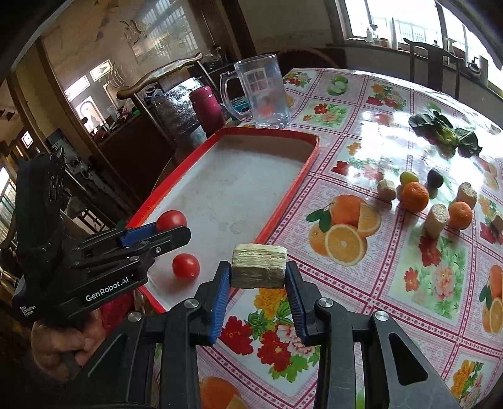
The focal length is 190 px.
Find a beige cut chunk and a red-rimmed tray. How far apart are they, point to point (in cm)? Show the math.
Beige cut chunk: at (257, 264), depth ≈ 10.8 cm
Red-rimmed tray: at (234, 186), depth ≈ 27.8 cm
Gap in the image plane ≈ 7.8 cm
Depth gap = 27.8 - 10.8 = 17.0 cm
Straight-line distance = √(gap in the image plane² + depth gap²) = √(7.8² + 17.0²) = 18.7 cm
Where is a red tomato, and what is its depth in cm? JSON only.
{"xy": [185, 264], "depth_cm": 18.7}
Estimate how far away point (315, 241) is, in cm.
19.5
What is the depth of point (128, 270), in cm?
9.8
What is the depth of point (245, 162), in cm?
30.6
